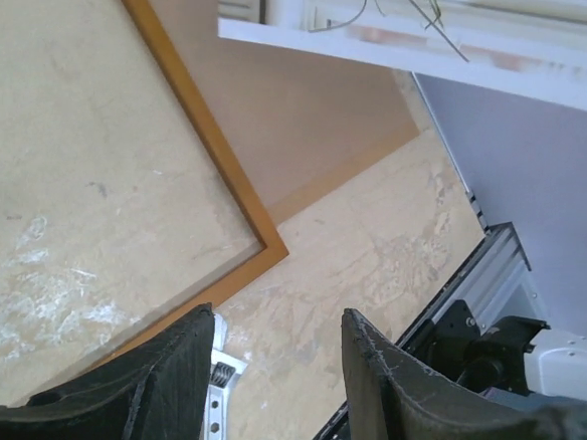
my fingertips and the plain cork-brown backing board at column 311, row 111: how far apart (cm)? Round it.
Approx. 42 cm
